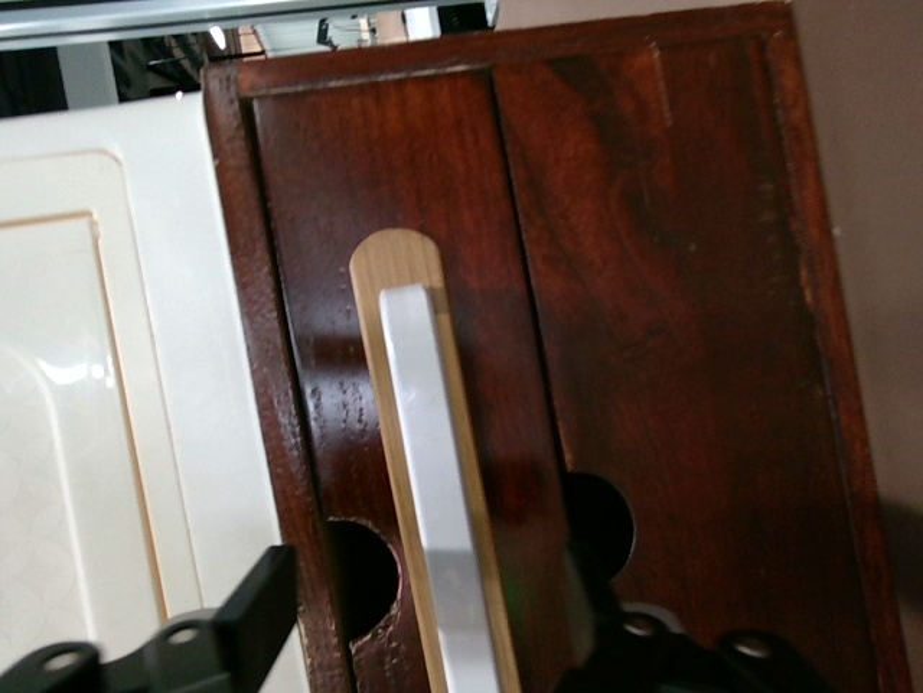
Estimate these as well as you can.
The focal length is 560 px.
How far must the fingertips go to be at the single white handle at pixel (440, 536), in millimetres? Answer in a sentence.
The gap between the jaw tips and the single white handle at pixel (440, 536) is about 12 mm.
